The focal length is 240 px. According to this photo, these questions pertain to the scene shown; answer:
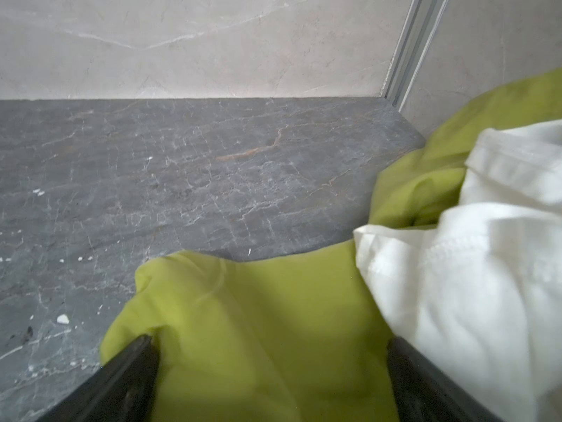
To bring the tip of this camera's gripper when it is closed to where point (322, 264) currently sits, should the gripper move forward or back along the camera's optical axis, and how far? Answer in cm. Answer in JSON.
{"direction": "forward", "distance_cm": 6.2}

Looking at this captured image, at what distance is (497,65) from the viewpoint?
309 mm

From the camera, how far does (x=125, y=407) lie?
0.074m

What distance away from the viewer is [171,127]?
325mm

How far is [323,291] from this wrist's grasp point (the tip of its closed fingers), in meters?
0.058

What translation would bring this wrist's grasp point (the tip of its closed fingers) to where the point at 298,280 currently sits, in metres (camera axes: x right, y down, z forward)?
(0.016, -0.010, 0.055)

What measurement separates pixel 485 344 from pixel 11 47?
609 mm

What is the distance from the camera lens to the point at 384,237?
0.441 feet

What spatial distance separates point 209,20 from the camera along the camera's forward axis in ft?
1.176

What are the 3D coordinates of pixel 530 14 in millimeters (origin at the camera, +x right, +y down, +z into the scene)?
(275, -203, 276)

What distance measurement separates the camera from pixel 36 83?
1.219ft

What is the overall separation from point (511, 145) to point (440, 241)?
82 millimetres

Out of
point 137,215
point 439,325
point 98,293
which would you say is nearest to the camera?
point 439,325

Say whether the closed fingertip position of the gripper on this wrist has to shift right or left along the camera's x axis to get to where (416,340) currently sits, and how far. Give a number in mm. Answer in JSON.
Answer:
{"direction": "right", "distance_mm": 59}

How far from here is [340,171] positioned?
0.285 meters

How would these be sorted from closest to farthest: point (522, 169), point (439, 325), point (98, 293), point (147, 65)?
point (439, 325), point (522, 169), point (98, 293), point (147, 65)

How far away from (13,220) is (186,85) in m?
0.309

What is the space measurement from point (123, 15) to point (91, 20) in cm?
4.7

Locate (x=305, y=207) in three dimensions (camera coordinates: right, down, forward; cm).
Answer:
(2.4, -0.3, 24.2)

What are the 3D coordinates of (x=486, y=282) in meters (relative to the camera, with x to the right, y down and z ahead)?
(0.075, 0.025, 0.090)

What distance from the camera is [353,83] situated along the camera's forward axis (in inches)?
18.05

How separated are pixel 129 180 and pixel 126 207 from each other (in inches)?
1.58

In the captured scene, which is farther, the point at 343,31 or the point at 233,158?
the point at 343,31

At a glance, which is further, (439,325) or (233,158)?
(233,158)

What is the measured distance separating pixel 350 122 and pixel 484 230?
30.3 centimetres

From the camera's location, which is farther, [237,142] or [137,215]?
[237,142]

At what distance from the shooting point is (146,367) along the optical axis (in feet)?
0.270
